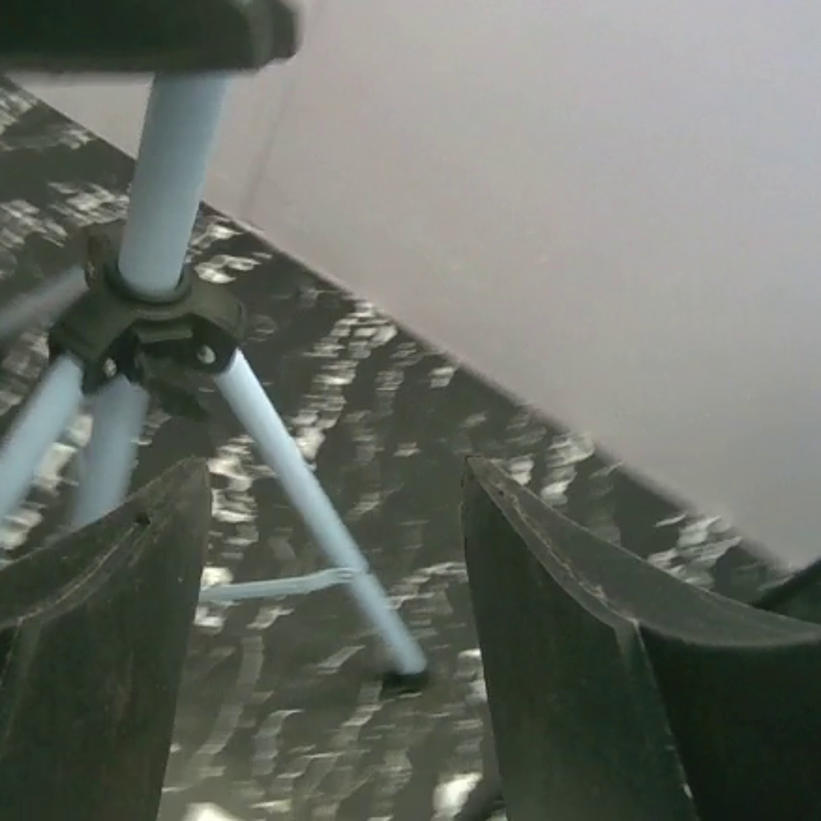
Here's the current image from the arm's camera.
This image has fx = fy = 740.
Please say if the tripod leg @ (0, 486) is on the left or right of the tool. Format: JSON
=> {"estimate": "left"}
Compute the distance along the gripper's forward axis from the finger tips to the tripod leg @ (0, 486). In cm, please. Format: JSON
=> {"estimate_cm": 3.8}
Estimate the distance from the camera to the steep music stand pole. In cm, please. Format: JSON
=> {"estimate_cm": 22.1}
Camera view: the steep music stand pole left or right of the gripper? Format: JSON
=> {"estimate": "left"}
